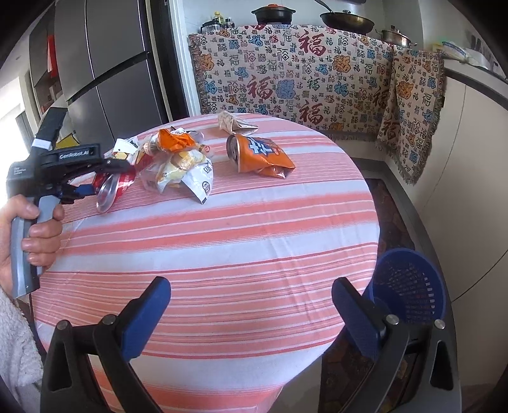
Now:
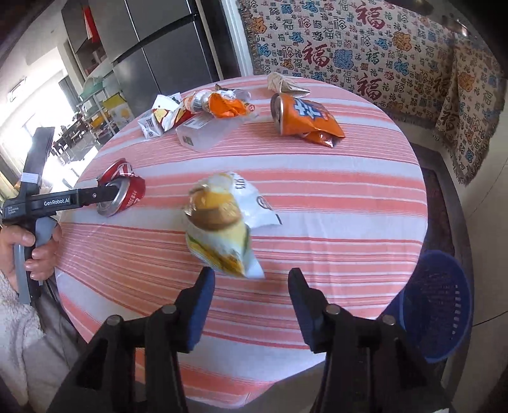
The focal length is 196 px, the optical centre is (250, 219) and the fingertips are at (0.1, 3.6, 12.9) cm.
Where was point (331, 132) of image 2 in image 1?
[283, 165]
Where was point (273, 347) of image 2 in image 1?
[270, 355]
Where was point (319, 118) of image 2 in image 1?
[271, 154]
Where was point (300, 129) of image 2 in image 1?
[256, 166]
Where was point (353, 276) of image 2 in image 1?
[323, 282]
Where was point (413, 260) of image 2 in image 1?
[372, 259]
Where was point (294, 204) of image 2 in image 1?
[259, 233]
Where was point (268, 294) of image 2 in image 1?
[256, 311]
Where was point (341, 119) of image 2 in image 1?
[289, 150]
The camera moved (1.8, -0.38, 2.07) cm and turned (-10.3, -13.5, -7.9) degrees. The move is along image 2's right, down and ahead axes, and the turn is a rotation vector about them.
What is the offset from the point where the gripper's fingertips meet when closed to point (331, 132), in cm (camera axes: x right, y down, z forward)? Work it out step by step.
Same point in image 1: (283, 165)
Lens distortion: too large to triangulate
Estimated depth ≈ 19.9 cm
Right of the camera ≈ 9.5 cm
Down from the camera ≈ -10.2 cm
From the fingertips = (right, down, depth) − fingertips = (9.5, -10.2, 19.9) − (0.1, 3.6, 12.9) = (9.4, -13.8, 7.0) cm
Between the fingers? no
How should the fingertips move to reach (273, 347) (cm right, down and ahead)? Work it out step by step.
Same point in image 1: (270, 355)
Lens distortion: too large to triangulate
Estimated depth ≈ 11.2 cm
Right of the camera ≈ 1.5 cm
Down from the camera ≈ 8.7 cm
From the fingertips = (right, down, depth) − fingertips = (1.5, 8.7, 11.2) − (0.1, 3.6, 12.9) = (1.4, 5.1, -1.7) cm
Between the fingers? no
